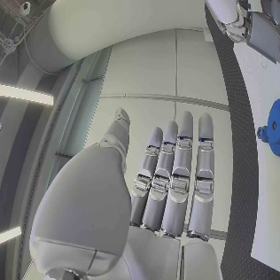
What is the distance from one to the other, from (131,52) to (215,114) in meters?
1.172

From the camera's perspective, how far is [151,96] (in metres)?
1.175

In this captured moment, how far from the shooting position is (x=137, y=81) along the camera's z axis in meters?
1.286

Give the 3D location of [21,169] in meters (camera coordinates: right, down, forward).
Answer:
(-1.782, 0.316, 1.219)

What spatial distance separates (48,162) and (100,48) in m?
1.546

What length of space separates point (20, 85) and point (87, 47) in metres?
1.222

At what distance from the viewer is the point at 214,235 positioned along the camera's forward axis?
696 mm

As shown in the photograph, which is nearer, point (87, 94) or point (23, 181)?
point (23, 181)

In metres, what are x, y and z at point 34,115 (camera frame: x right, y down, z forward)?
(-1.674, -0.376, 1.442)

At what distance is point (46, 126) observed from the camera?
4.538 ft

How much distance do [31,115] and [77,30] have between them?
127.4 centimetres

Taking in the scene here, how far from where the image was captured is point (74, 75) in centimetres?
180.9

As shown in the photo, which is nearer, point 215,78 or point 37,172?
point 215,78

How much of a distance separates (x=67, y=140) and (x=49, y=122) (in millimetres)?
359

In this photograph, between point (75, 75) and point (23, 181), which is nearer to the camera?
point (23, 181)

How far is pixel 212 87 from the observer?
3.380 feet

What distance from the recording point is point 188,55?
1.204 m

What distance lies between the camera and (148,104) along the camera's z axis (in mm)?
1169

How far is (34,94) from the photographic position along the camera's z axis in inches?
46.43

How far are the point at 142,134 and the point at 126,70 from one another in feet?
2.370

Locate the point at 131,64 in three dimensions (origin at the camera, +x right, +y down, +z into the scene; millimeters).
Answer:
(-80, -736, 1389)
